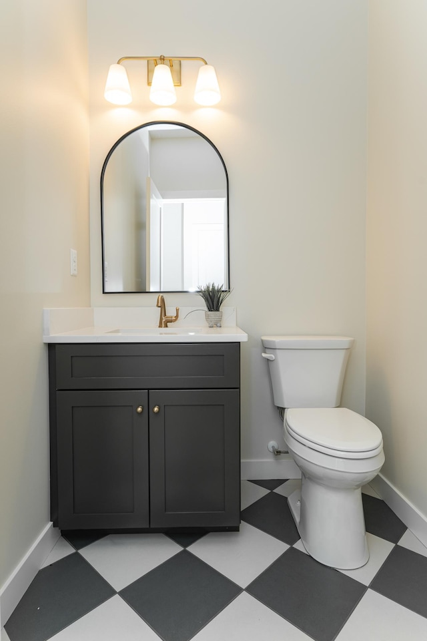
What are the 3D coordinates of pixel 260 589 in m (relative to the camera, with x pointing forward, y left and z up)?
(1.13, -0.15, -0.87)

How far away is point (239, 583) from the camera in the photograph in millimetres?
1153

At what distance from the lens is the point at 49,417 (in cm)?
134

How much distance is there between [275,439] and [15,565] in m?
1.24

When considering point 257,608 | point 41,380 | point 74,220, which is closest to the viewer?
point 257,608

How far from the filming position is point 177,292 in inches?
72.9

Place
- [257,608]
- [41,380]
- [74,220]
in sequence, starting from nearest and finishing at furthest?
[257,608], [41,380], [74,220]

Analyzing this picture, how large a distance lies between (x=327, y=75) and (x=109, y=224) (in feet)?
4.51

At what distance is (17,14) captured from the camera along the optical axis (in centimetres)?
113

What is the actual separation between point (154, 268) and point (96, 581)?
4.42ft

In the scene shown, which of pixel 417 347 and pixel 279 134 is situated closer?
pixel 417 347

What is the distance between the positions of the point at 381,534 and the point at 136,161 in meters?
2.07

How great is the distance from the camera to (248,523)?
1.48 m

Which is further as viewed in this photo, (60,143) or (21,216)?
(60,143)

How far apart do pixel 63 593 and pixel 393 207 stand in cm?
195

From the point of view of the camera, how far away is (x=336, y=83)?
5.95 ft

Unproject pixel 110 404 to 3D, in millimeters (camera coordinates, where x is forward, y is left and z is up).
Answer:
(1308, 387, -314)

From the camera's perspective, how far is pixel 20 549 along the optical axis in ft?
3.67

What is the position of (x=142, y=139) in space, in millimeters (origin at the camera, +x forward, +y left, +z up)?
(1838, 375, 952)

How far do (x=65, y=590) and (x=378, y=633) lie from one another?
3.12ft

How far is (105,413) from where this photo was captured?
131cm

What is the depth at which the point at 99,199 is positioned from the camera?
1858mm
